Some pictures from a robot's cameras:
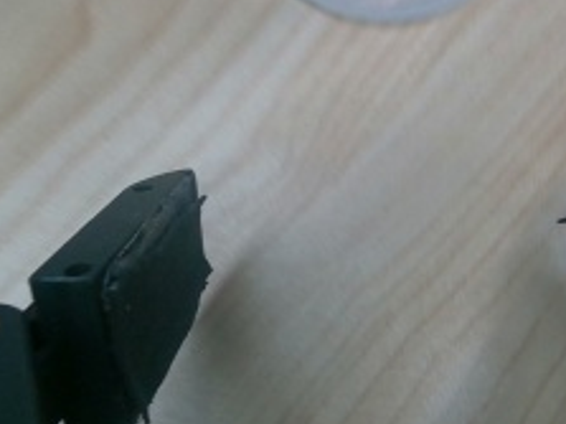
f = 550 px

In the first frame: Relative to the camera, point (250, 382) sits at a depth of 10.2 cm.
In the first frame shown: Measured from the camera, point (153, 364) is 8.0 cm away.
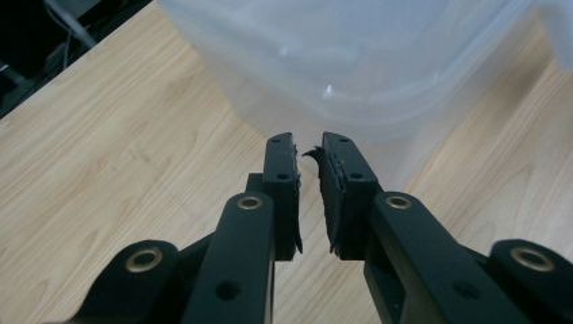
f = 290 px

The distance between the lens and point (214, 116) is 27.3 cm.
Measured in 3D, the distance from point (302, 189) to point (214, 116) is 11.5 cm.
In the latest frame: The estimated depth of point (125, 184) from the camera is 25.8 cm.
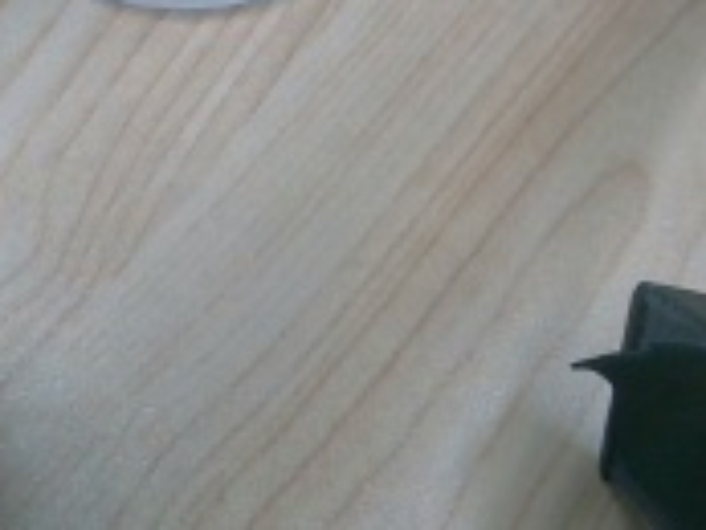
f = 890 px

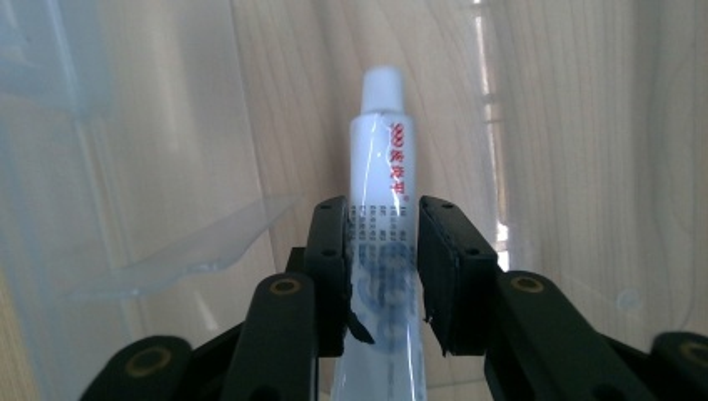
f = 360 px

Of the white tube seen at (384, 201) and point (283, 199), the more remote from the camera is point (283, 199).
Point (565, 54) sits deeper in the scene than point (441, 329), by 5.9 cm.
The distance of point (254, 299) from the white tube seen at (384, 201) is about 4.2 cm.
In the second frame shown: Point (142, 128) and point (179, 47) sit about 11.4 cm from each other.
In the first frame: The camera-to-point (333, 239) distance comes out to 11.1 cm.
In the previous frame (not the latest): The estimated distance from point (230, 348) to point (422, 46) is 5.6 cm.
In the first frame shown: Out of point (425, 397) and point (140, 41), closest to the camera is point (425, 397).
